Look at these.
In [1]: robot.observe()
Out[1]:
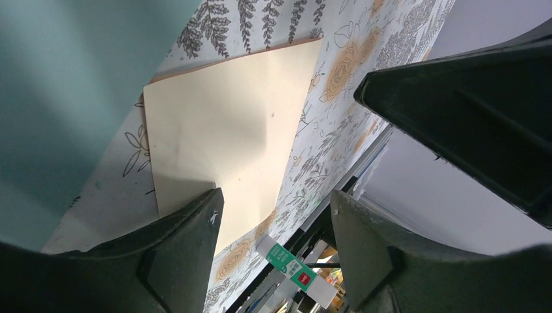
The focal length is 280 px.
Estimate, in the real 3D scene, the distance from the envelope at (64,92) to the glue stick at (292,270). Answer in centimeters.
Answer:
The 3D distance between the envelope at (64,92) and the glue stick at (292,270) comes to 23.2 centimeters.
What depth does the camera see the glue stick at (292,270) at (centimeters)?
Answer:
The camera sees the glue stick at (292,270) at a depth of 25.6 centimeters.
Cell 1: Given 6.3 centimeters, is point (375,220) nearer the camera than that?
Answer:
no
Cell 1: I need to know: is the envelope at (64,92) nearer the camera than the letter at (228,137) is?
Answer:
yes
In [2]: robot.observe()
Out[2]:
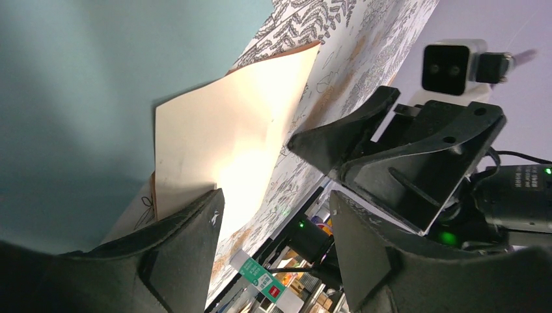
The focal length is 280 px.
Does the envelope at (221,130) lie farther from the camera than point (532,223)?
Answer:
no
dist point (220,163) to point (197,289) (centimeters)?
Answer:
Straight-line distance, point (220,163) to point (197,289): 5.7 centimeters.
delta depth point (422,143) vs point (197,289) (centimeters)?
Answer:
The front-to-back separation from point (197,289) back to point (422,143) is 7.8 centimeters.
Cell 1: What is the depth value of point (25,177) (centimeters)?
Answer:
The camera sees point (25,177) at a depth of 7.0 centimeters.
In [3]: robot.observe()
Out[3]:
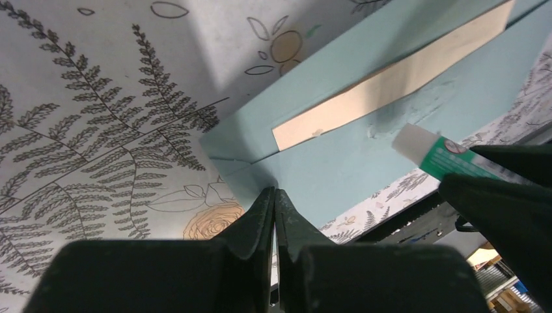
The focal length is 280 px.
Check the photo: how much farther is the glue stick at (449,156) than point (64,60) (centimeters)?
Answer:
The glue stick at (449,156) sits deeper in the scene than point (64,60), by 5.4 centimeters.
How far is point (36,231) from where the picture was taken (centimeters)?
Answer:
Along the camera's viewing axis, point (36,231) is 10.3 centimeters out.
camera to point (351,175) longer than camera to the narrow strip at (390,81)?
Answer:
yes
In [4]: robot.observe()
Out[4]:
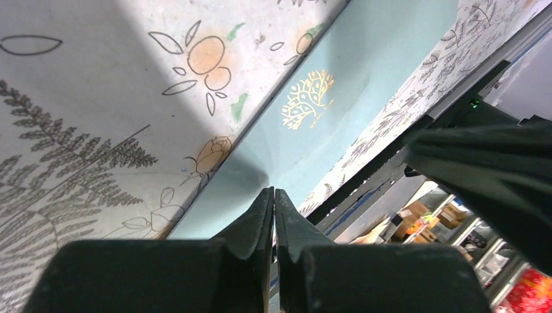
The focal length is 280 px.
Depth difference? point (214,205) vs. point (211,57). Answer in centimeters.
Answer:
Measured from the camera, point (214,205) sits behind point (211,57) by 5.4 centimeters.
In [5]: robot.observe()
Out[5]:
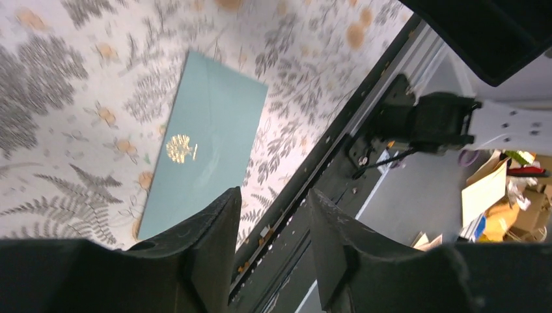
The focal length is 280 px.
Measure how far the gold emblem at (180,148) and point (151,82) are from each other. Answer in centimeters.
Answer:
The segment joining the gold emblem at (180,148) and point (151,82) has a length of 7.7 centimeters.
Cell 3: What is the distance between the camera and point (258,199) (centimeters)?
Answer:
The distance from the camera to point (258,199) is 12.5 centimeters.
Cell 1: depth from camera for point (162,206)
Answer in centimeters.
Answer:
The camera depth at point (162,206) is 12.1 centimeters.
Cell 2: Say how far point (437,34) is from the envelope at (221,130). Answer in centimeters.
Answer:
Point (437,34) and the envelope at (221,130) sit about 52.8 centimeters from each other.
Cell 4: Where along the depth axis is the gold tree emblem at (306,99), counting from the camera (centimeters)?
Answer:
The estimated depth of the gold tree emblem at (306,99) from the camera is 13.3 centimeters.
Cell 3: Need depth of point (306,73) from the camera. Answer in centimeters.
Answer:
Point (306,73) appears at a camera distance of 11.2 centimeters.
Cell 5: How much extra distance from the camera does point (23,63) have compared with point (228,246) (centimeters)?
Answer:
The distance from the camera to point (23,63) exceeds that to point (228,246) by 13.6 centimeters.
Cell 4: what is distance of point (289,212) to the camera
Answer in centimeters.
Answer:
The distance from the camera to point (289,212) is 10.6 centimeters.
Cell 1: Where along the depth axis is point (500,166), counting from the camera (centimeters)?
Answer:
The distance between the lens and point (500,166) is 11.2 centimeters.
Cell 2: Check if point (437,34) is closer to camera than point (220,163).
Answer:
no
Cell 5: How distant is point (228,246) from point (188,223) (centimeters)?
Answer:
As the crow flies, point (188,223) to point (228,246) is 1.9 centimeters.
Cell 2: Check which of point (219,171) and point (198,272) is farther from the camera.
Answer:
Of the pair point (219,171) and point (198,272), the one farther out is point (219,171).
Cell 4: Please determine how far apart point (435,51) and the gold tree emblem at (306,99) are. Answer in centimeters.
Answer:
The straight-line distance between point (435,51) and the gold tree emblem at (306,99) is 13.6 centimeters.
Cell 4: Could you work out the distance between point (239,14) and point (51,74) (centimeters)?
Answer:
Taking depth into account, point (239,14) and point (51,74) are 5.1 centimeters apart.
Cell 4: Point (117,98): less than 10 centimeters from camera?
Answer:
yes
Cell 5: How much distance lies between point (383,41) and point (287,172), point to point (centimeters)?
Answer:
Straight-line distance, point (383,41) to point (287,172): 29.4 centimeters.
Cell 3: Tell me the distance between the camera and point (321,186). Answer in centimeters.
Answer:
The distance between the lens and point (321,186) is 17.0 centimeters.
